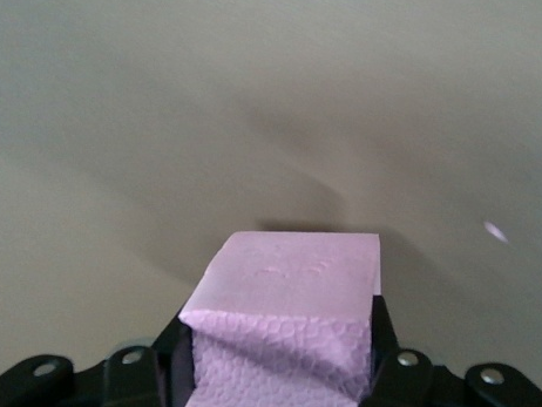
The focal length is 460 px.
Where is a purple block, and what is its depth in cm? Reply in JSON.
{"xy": [278, 311], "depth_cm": 12.5}
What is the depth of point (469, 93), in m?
0.186
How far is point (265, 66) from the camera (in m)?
0.194
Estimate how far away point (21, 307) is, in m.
0.246
